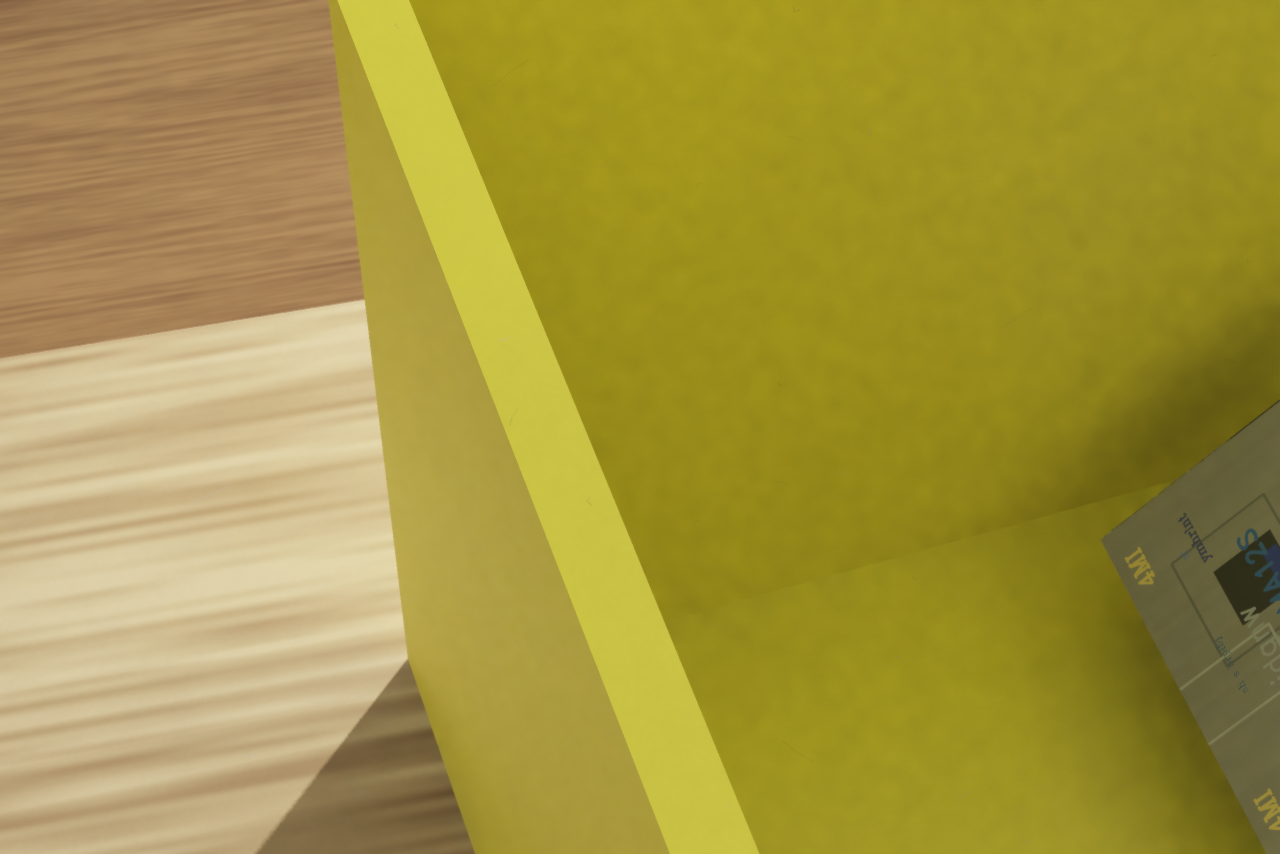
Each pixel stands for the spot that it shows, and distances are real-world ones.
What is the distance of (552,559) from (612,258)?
0.122 meters

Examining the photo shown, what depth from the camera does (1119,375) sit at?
21.75 inches

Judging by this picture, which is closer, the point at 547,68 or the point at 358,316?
the point at 547,68

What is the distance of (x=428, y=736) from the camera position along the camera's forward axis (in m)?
0.554

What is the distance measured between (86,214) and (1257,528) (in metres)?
1.224

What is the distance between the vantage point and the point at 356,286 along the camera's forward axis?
64.61 inches

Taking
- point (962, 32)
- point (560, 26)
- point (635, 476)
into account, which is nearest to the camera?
point (560, 26)

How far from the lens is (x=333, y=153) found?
1702mm

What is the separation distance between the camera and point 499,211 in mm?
467

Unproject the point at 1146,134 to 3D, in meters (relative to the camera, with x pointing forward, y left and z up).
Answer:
(0.503, -0.082, 0.048)

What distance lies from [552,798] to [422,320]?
68 millimetres

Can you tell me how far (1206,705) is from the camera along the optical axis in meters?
0.524

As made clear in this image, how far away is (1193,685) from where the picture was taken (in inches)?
20.73

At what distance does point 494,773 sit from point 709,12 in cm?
12.3

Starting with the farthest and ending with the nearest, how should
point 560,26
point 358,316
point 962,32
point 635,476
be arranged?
point 358,316 > point 635,476 > point 962,32 > point 560,26

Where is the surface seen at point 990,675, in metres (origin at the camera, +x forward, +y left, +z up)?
(0.557, -0.063, -0.045)

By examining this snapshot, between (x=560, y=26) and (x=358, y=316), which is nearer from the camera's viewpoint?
(x=560, y=26)

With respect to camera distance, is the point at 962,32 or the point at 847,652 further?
the point at 847,652

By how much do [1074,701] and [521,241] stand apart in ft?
0.481

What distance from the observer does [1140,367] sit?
0.553 metres

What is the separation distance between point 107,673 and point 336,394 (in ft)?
0.247

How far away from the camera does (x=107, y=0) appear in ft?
5.839

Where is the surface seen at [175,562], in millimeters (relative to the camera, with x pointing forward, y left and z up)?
(579, 87, -25)
